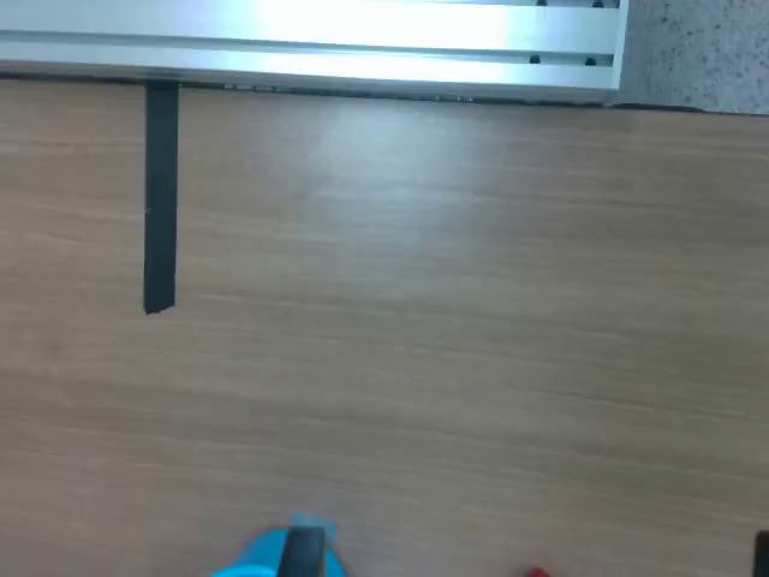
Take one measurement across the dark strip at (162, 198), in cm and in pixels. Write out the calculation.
True size ≈ 2.3 cm
Edge pixels: (145, 198), (177, 199)
Apparent size = √((177 - 145)² + (199 - 198)²) = 32 px
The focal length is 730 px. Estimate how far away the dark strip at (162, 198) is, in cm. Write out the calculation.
Distance from the camera = focal length · true size / apparent size = 730 · 2.3 / 32 = 52.5 cm
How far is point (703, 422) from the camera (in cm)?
46.8
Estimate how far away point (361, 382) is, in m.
0.504
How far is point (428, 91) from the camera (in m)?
0.450
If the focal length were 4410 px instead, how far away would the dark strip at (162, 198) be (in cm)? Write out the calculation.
Distance from the camera = focal length · true size / apparent size = 4410 · 2.3 / 32 = 317.0 cm
